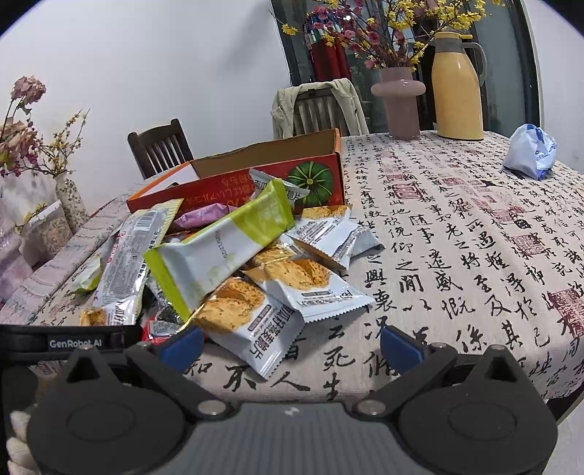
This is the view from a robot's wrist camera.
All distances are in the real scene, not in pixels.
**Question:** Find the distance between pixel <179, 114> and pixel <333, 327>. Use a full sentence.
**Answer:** The direct distance between pixel <179, 114> and pixel <333, 327> works out to 158.6 cm.

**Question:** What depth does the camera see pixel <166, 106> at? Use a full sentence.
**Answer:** From the viewpoint of this photo, pixel <166, 106> is 118.2 cm away.

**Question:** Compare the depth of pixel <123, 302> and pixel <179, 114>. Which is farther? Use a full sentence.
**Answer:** Of pixel <123, 302> and pixel <179, 114>, the more remote from the camera is pixel <179, 114>.

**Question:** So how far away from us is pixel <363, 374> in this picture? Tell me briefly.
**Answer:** Pixel <363, 374> has a depth from the camera of 14.2 cm.

